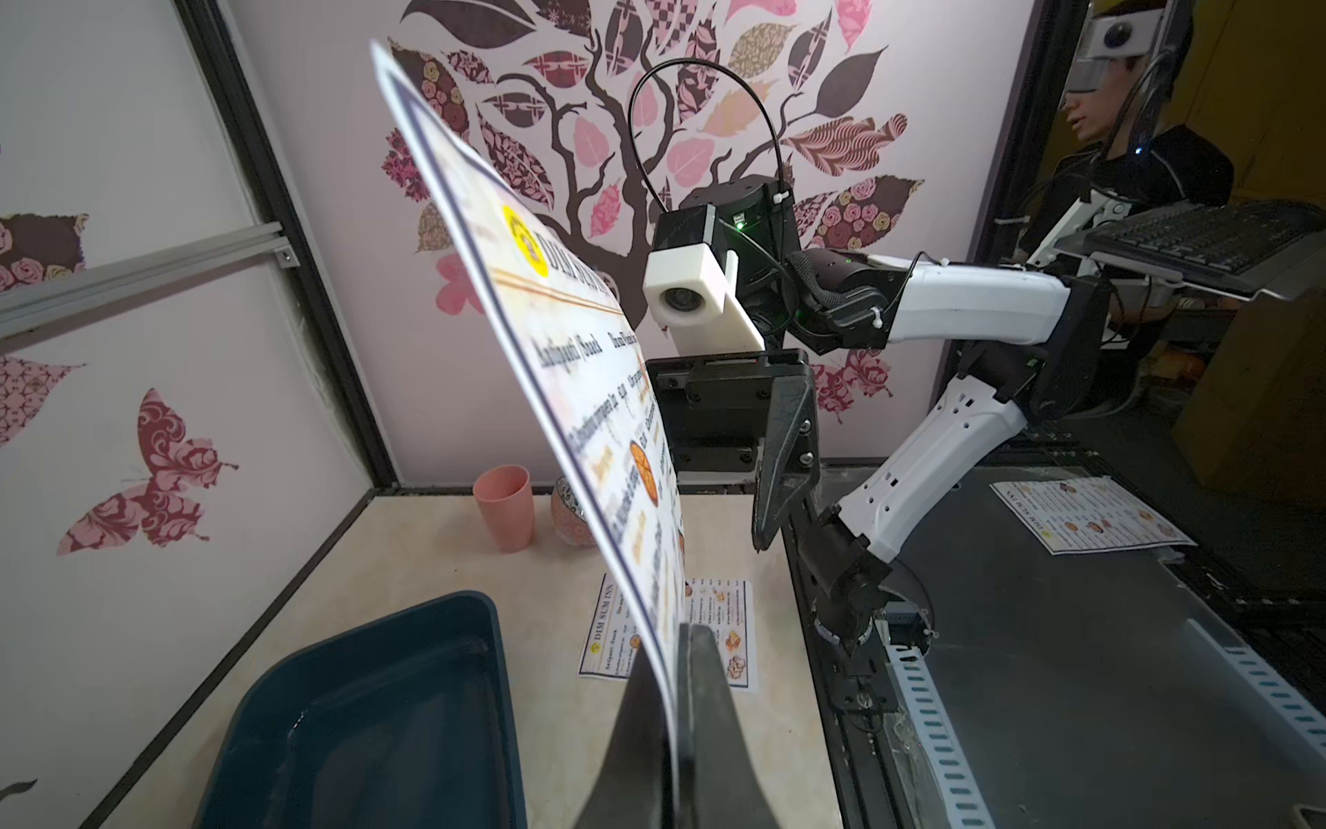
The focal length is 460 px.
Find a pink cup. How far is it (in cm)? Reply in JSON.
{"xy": [504, 493], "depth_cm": 72.0}
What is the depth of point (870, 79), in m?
0.600
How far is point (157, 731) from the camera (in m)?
0.535
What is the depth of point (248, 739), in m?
0.452
